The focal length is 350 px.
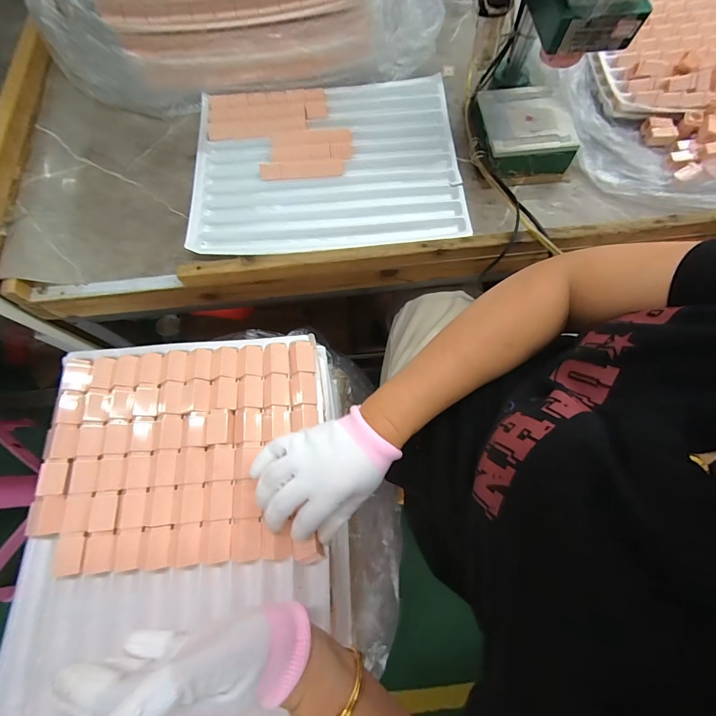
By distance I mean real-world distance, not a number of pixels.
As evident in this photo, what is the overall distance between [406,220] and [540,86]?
0.294m

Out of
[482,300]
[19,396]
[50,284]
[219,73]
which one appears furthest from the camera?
[19,396]

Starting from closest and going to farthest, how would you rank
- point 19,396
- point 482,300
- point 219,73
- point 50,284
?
point 482,300 < point 50,284 < point 219,73 < point 19,396

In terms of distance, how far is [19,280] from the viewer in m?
0.456

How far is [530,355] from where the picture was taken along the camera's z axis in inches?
12.14

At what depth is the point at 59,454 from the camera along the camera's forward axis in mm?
371

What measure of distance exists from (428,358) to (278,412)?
0.173 meters

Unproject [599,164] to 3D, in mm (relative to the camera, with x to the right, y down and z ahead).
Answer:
(356, -285, 508)

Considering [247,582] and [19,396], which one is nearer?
[247,582]

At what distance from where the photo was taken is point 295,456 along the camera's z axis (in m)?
0.304

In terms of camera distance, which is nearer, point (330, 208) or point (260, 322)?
point (330, 208)

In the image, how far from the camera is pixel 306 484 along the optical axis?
0.968ft

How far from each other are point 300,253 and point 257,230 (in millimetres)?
83

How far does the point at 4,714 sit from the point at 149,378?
12.17 inches

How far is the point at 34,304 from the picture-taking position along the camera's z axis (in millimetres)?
474

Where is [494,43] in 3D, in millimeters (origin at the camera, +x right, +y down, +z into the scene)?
(192, -441, 485)

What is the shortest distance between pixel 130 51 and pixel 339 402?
618 mm

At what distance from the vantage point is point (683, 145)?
51.3cm

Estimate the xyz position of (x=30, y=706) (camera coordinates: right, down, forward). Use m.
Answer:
(-0.289, 0.308, 0.305)

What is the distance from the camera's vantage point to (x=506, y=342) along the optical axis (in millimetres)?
308

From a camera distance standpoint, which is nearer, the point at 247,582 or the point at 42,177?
the point at 247,582

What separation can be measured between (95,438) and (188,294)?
8.65 inches

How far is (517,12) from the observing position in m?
0.464
